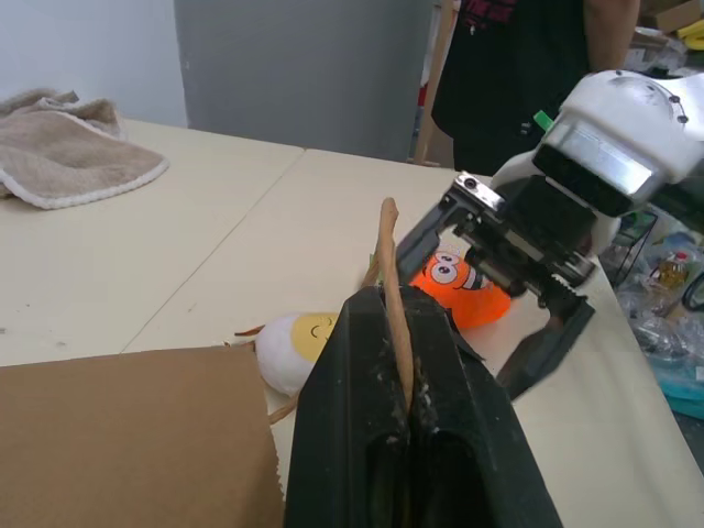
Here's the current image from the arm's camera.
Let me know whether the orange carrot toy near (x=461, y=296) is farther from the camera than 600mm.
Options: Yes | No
No
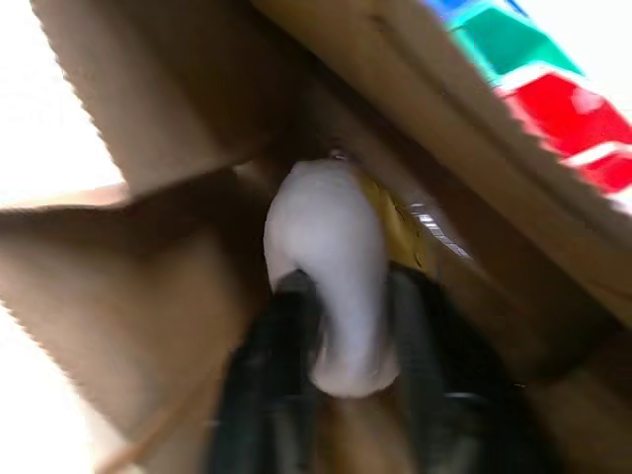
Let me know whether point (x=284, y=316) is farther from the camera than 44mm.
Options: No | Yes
Yes
